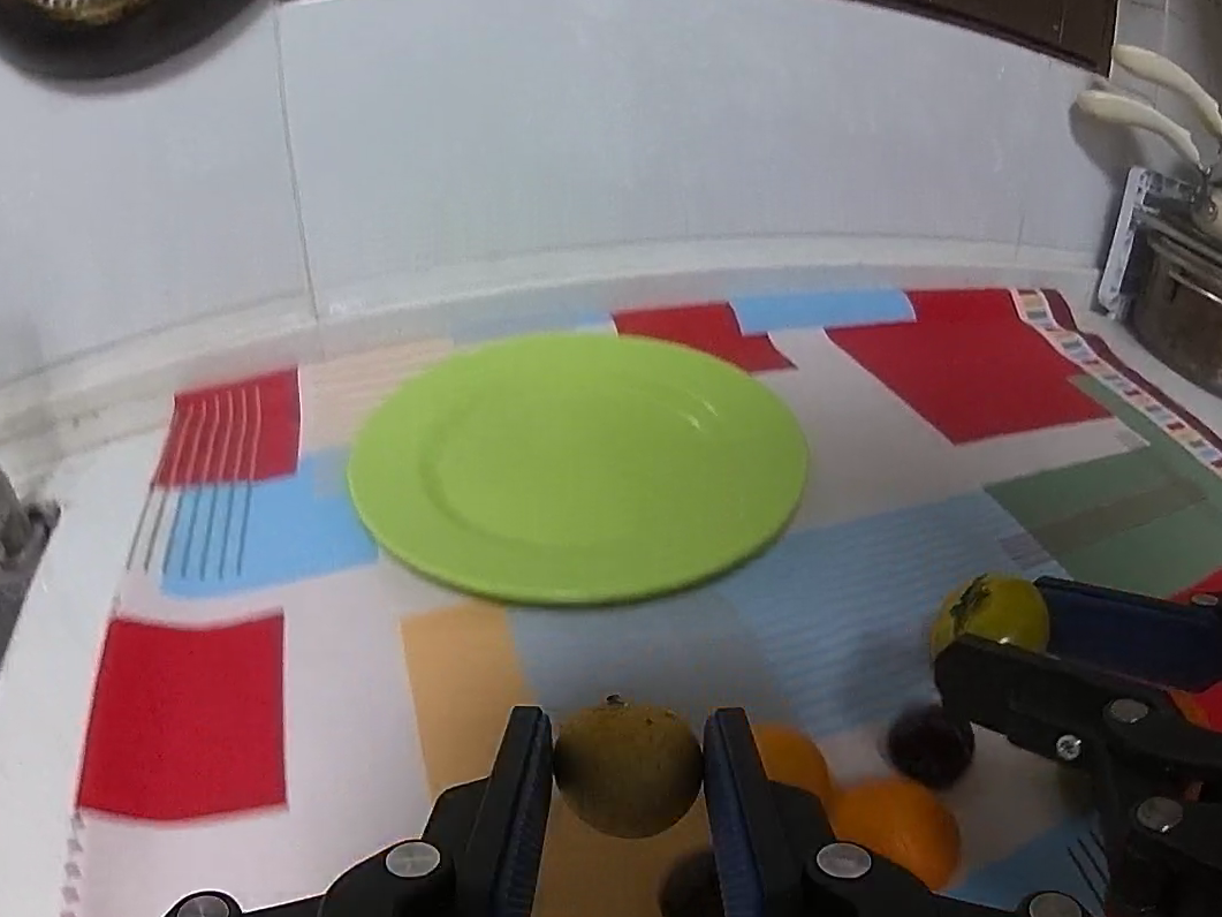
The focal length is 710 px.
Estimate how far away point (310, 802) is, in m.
0.206
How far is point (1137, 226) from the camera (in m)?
0.495
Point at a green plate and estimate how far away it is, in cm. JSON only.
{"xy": [554, 465], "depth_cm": 34.0}
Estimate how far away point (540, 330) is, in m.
0.433
